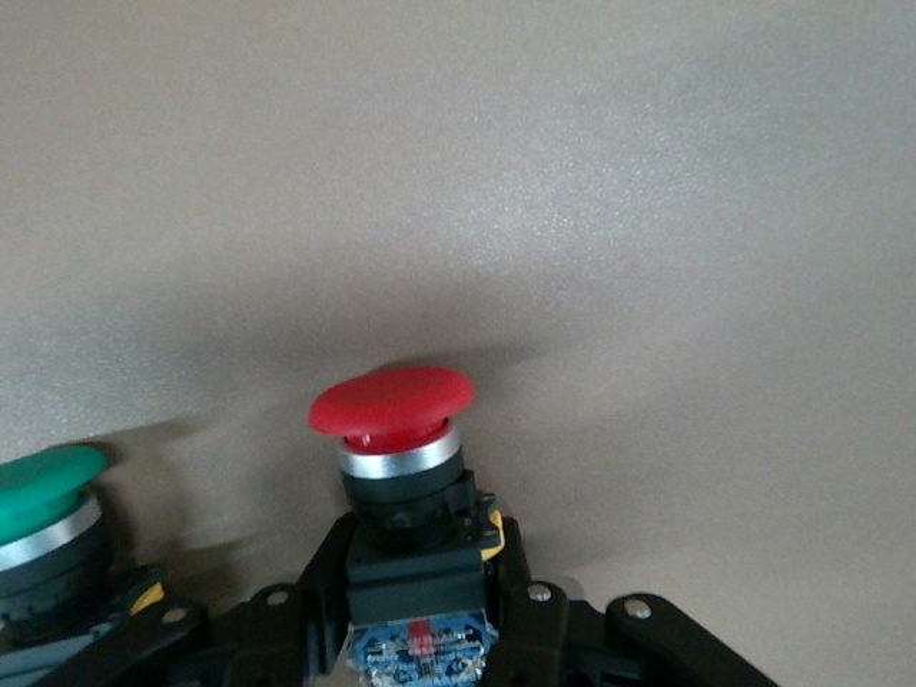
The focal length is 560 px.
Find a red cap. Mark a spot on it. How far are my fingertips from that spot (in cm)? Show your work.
Where the fingertips would meet: pixel (424, 547), depth ≈ 16.4 cm
Red cap: pixel (387, 411), depth ≈ 12.7 cm
Ahead = object depth - fingertip depth = 12.7 - 16.4 = -3.7 cm
Right of the fingertips ≈ -0.6 cm
Down from the fingertips ≈ -4.5 cm
Distance = √(ahead² + right² + down²) = √((-3.7)² + (-0.6)² + (-4.5)²) = 5.9 cm
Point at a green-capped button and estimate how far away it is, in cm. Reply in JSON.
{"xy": [39, 483], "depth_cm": 13.6}
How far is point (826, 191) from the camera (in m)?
0.15
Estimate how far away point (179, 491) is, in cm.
15.6
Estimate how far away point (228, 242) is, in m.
0.15
